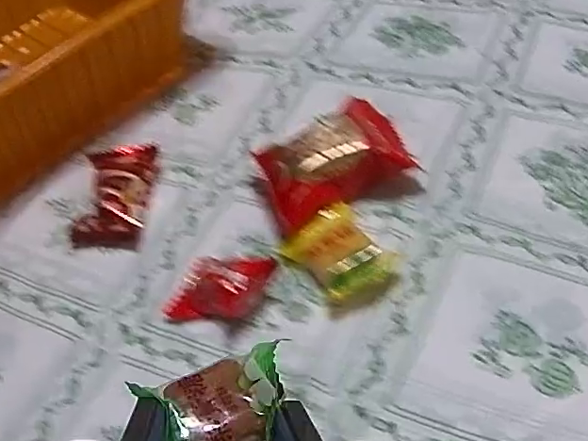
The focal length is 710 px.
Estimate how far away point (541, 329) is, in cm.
22.4
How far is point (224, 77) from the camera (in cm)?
37.0
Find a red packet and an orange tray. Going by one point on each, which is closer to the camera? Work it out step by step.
Red packet: pixel (218, 287), depth ≈ 24.9 cm
Orange tray: pixel (76, 3), depth ≈ 46.4 cm
Comparison: 24.9 < 46.4
Closer to the camera: red packet
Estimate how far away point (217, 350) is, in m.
0.25
